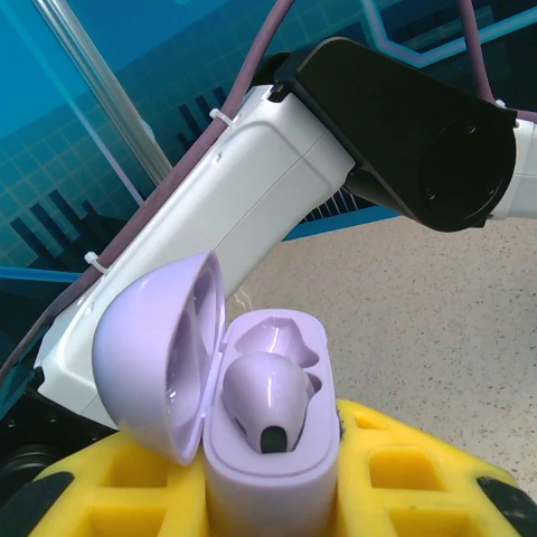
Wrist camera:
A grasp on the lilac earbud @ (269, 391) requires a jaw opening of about 1.3 cm.
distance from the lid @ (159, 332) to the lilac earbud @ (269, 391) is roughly 1.7 cm
